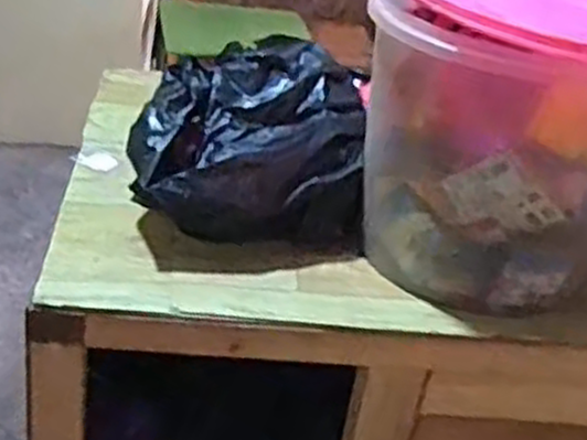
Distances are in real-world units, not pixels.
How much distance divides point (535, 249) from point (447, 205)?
79mm

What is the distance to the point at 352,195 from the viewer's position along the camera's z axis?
81.8 centimetres

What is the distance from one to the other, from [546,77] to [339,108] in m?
0.213

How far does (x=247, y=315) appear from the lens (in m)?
0.727

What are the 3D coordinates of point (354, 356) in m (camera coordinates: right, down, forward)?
(0.050, 0.115, 0.742)

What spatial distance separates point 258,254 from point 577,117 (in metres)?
0.296

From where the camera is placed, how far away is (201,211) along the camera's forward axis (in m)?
0.764

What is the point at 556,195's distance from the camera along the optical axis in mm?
701

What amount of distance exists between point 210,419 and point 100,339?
0.322 meters

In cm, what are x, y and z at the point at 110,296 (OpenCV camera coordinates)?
(-15.1, 6.3, 71.4)

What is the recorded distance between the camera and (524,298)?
761 millimetres

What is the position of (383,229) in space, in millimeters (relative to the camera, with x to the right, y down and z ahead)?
(78, 9, 782)

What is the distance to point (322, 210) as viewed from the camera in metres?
0.817

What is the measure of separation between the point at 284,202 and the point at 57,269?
20.2 cm

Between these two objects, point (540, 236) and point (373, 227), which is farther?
point (373, 227)

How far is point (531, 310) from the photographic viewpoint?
2.542ft

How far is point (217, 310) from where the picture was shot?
0.728m

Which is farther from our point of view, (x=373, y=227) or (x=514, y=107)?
(x=373, y=227)

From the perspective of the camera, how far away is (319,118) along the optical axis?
2.647ft

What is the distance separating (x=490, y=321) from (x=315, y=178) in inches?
7.62
